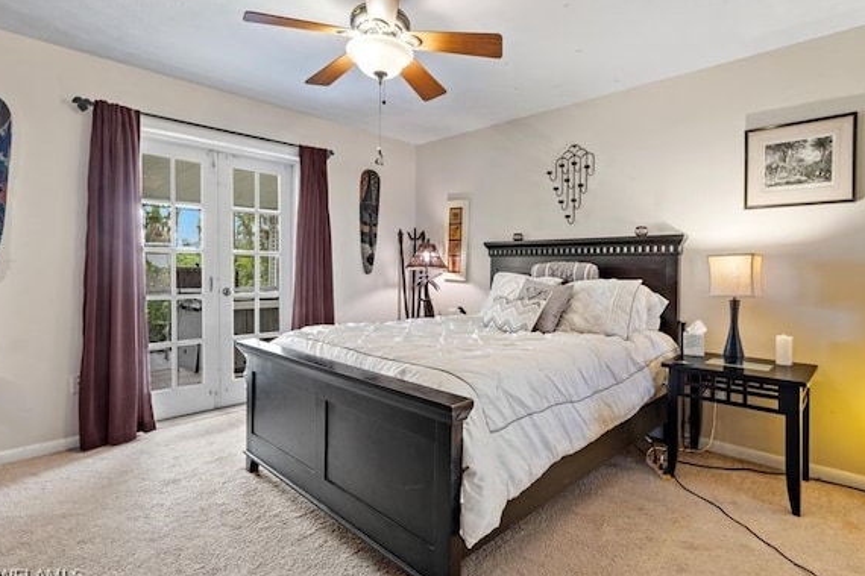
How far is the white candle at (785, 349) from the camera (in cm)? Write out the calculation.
Edges: (784, 334), (784, 366)
True size: about 18.6 cm
Apparent size = 366 - 334 = 32 px
Focal length: about 460 px
Depth = focal length * true size / apparent size = 460 * 18.6 / 32 = 267.4 cm
